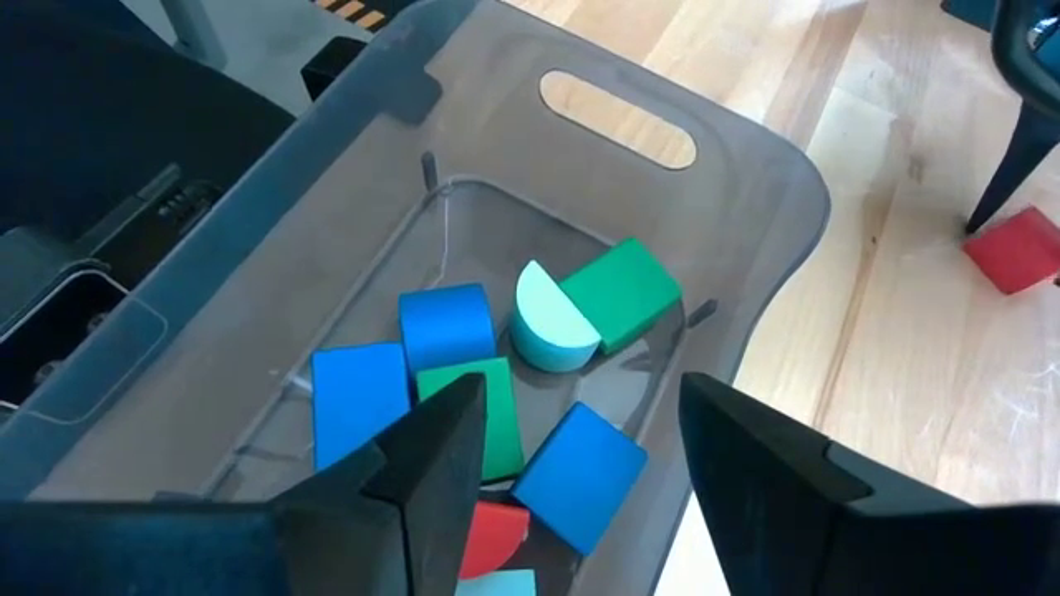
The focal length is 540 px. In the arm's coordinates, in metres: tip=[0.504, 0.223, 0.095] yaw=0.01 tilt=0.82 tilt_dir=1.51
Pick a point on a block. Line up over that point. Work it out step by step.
Block: pixel (1012, 250)
Spot straight below the gripper: (551, 452)
Gap right in the picture ≈ 0.211 m
Gap up in the picture ≈ 0.095 m
Picture right, in the arm's axes = (cos(yaw), sin(yaw)) = (cos(0.01), sin(0.01)) = (1.000, 0.010)
Picture up, in the arm's axes = (-sin(yaw), cos(yaw)) = (-0.010, 1.000)
Move = gap right * picture right + gap up * picture up = 0.211 * (1.000, 0.010) + 0.095 * (-0.010, 1.000) = (0.210, 0.097) m
Target = tip + move = (0.504, 0.223) + (0.210, 0.097) = (0.714, 0.320) m
Distance to move = sqrt(0.210^2 + 0.097^2) = 0.231 m
Lined up to begin with (within 0.02 m)? 0.231 >= 0.02, so no
